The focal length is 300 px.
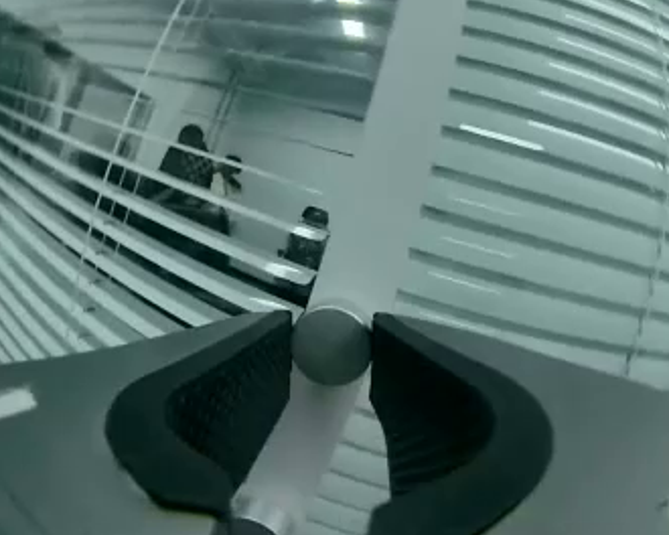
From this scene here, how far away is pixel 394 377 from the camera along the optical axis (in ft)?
0.37

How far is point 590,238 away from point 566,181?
0.092 feet

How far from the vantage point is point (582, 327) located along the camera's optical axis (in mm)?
118

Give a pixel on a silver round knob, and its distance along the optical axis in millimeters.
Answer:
(333, 343), 129 millimeters

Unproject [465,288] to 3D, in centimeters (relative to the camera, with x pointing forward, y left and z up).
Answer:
(12.6, -5.4, -1.1)

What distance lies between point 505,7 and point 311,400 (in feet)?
0.69

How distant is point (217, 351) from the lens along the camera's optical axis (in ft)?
0.28

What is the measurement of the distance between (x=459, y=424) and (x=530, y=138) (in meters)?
0.12

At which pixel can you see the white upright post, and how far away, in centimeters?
(420,31), 10.7 centimeters

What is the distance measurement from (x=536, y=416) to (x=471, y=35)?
15.0 cm

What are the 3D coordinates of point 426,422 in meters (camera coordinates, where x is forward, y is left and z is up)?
(0.092, -0.027, -0.048)

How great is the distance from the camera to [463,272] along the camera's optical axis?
125 mm

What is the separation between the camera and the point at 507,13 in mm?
104

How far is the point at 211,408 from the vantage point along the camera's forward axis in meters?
0.08

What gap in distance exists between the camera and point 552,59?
0.10 meters

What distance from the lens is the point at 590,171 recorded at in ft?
0.36
